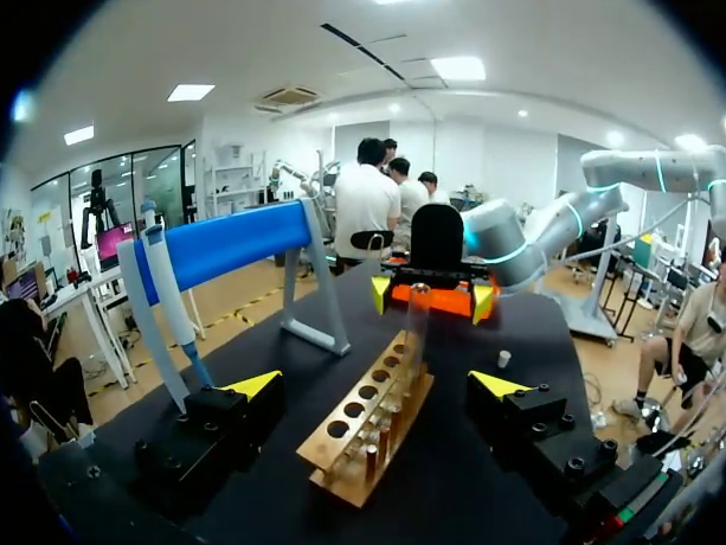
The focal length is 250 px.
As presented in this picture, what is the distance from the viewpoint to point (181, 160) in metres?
4.08

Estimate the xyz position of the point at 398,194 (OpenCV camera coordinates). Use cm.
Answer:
(24.5, -54.5, 169.6)

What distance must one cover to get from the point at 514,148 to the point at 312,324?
530.3 cm

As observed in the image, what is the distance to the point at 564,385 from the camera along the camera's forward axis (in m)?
0.32

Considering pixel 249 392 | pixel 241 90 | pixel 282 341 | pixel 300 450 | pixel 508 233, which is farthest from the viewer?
pixel 241 90

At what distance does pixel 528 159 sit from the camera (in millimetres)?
3866

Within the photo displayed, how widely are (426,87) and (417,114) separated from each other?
1.39 metres

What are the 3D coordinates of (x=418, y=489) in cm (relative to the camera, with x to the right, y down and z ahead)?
(6.1, 24.8, 20.2)

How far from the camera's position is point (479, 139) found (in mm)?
4223

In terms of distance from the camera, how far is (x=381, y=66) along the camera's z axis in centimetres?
242.3

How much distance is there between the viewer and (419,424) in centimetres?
29.6

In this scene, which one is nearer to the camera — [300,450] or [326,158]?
[300,450]

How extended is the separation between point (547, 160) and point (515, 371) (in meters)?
5.34

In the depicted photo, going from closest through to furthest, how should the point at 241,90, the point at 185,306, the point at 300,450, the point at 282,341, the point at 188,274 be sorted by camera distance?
the point at 300,450 → the point at 188,274 → the point at 282,341 → the point at 185,306 → the point at 241,90

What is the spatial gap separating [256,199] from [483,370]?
16.804 feet

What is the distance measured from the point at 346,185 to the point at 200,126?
156.04 inches

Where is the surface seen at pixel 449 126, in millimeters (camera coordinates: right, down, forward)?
(1771, -3103, 4424)

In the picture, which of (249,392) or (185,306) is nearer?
(249,392)

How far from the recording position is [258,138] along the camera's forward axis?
4.32 metres

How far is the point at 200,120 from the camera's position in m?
3.27

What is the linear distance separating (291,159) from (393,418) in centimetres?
588.8

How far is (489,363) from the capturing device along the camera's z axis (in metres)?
0.41

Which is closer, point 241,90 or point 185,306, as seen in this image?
point 185,306
